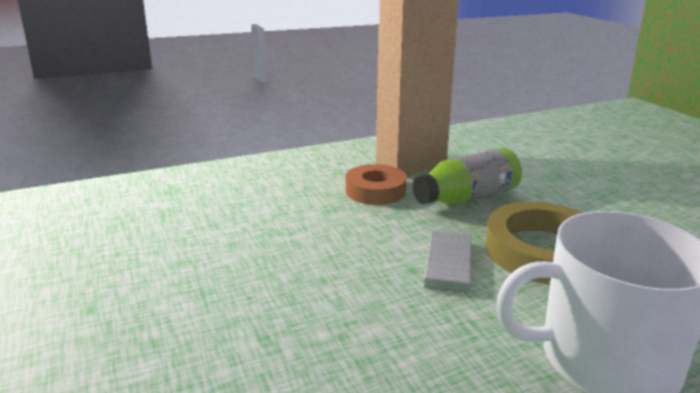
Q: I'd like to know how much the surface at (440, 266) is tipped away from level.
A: 0 degrees
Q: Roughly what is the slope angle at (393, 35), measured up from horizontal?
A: 90 degrees
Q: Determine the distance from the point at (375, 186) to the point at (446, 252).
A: 13.3cm
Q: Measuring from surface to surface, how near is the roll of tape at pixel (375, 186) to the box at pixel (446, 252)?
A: 8.3cm
